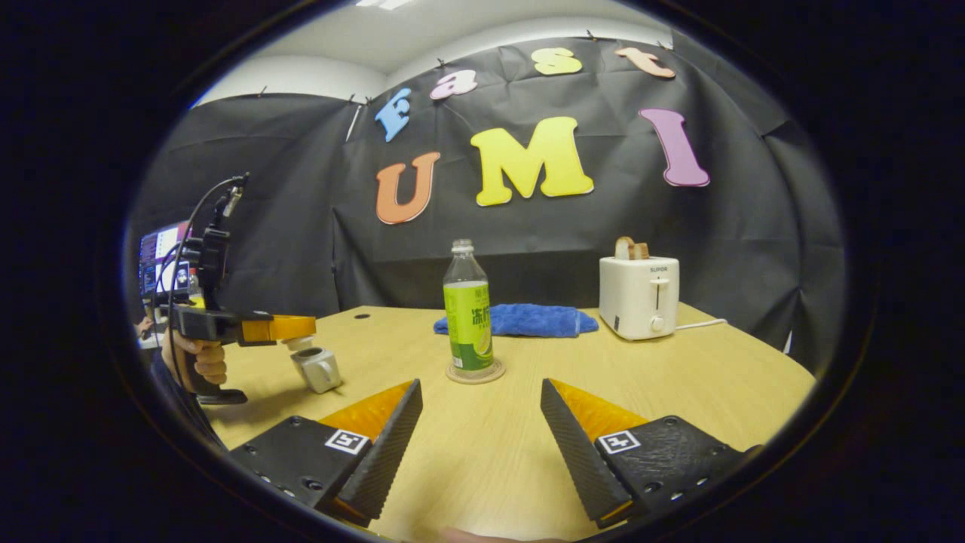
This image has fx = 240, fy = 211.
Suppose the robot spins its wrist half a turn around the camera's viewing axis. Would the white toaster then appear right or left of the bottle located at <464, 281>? Left
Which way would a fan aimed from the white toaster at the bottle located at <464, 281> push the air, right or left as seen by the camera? Left
